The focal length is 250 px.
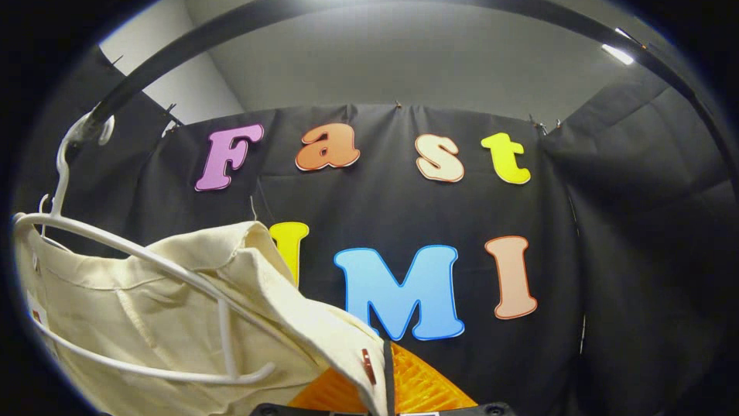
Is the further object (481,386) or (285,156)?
(285,156)

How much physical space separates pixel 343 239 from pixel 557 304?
0.741 m

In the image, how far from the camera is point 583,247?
62.2 centimetres

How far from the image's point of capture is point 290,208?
742mm

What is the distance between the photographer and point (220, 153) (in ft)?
2.825

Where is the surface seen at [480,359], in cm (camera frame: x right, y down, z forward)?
(31.6, 47.8, 52.3)

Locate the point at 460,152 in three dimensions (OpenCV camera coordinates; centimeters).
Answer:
(33.2, -24.3, 86.0)

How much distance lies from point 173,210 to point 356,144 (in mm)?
766

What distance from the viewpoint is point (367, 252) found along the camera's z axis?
0.664 metres

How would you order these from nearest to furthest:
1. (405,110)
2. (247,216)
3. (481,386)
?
(481,386), (247,216), (405,110)

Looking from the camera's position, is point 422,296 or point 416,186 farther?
point 416,186

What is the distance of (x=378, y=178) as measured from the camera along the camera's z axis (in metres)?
0.793

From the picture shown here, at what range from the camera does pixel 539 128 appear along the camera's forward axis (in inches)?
37.03

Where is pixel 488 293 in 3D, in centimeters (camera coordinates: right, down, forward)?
(34.5, 27.4, 61.4)

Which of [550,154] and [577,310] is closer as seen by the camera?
[577,310]

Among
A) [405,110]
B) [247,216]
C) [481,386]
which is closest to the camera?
[481,386]

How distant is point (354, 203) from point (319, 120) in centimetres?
47.4

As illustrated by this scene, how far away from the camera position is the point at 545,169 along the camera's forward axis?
820mm

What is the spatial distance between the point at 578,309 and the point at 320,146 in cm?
114.6

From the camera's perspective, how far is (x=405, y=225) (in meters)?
0.710

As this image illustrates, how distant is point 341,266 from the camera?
645mm

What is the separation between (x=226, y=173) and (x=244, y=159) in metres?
0.093

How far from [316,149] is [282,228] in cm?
35.4
